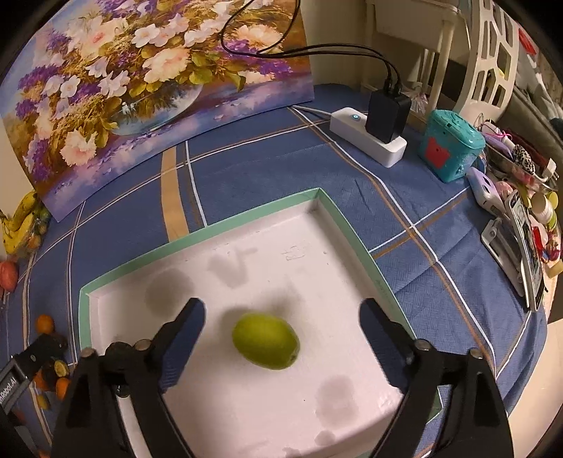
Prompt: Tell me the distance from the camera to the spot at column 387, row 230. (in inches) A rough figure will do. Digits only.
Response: 8

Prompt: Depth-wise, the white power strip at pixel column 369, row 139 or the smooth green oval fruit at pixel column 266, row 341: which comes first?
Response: smooth green oval fruit

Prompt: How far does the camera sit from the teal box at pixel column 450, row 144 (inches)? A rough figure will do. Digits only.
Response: 8

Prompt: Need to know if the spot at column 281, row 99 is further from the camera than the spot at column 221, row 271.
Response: Yes.

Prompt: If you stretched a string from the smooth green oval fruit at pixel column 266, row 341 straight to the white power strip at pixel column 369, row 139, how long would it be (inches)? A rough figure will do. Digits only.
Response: 10

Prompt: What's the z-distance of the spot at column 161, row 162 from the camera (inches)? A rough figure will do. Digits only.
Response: 11

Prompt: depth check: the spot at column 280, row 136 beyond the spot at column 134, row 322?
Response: Yes.

